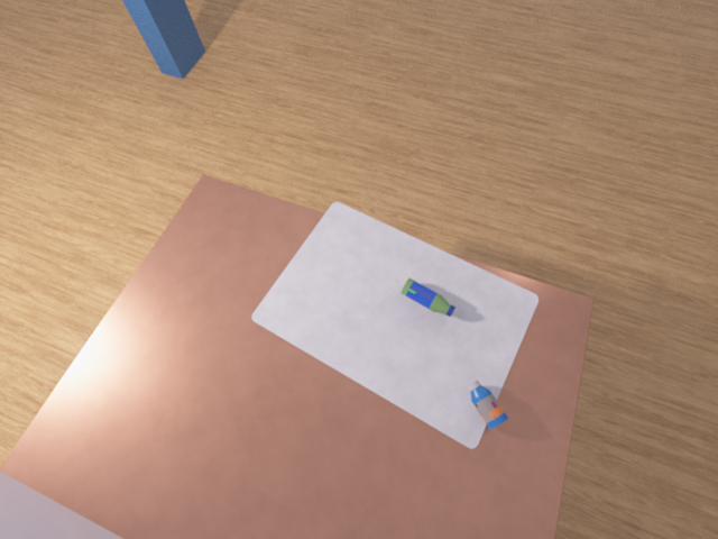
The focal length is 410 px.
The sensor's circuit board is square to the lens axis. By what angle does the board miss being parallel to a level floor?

26 degrees

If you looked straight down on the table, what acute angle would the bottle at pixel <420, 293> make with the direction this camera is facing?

53 degrees

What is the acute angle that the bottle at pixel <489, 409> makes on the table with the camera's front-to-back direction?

24 degrees

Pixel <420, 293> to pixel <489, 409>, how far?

0.317 m

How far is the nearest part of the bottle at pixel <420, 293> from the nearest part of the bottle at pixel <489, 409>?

0.167 m

